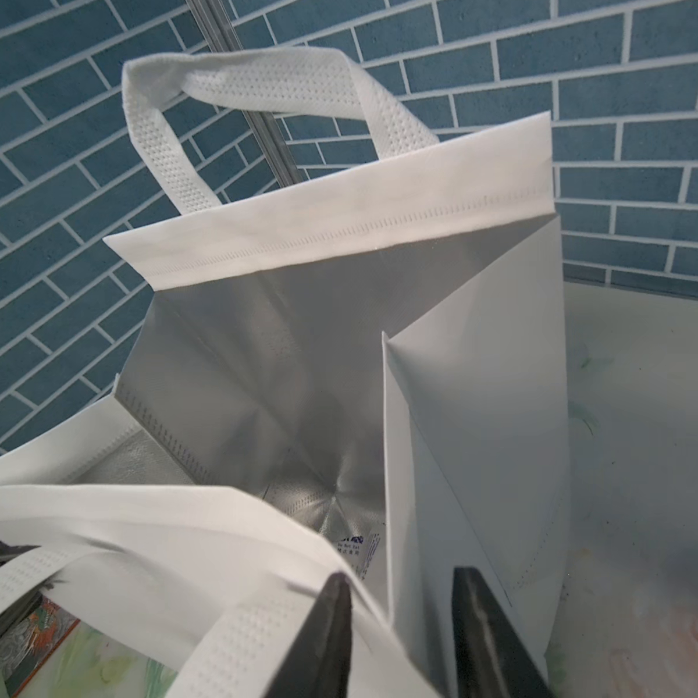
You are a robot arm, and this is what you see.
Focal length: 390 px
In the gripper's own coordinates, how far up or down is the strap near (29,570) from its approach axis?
6.3 centimetres down

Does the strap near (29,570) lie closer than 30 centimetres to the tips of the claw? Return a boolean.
True

